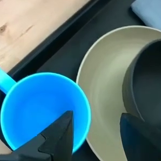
Input: Taking 33 centimeters as the threshold, is the spot at pixel 51,82 beyond it from the camera?
a: Yes
b: No
Output: b
Input: Taking 38 centimeters as the threshold, is the spot at pixel 3,1 beyond it from the camera?
a: Yes
b: No
Output: b
Input: Taking 70 centimeters as the threshold, is the spot at pixel 123,14 beyond it from the camera?
a: Yes
b: No
Output: b
Input: Taking 20 centimeters as the threshold, is the spot at pixel 136,90 beyond it from the camera?
a: No
b: Yes
Output: b
Input: Taking 12 centimeters as the threshold, is the spot at pixel 25,73 beyond it from the camera?
a: Yes
b: No
Output: a
Input: Taking 10 centimeters as the threshold, is the spot at pixel 103,18 beyond it from the camera?
a: No
b: Yes
Output: b
